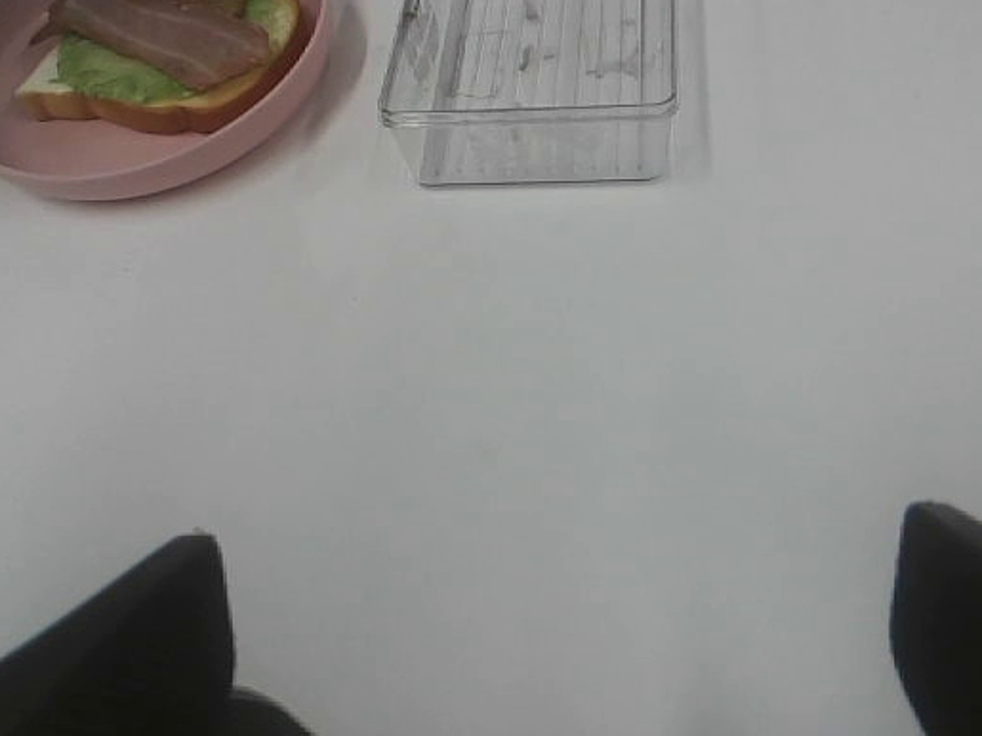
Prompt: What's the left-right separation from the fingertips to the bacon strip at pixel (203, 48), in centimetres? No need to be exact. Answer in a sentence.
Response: I'd say 16 cm left.

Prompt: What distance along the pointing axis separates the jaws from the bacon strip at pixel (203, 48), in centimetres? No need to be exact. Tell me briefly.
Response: Estimated 40 cm.

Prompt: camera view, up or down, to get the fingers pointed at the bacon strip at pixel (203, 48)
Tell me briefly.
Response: In the picture, up.

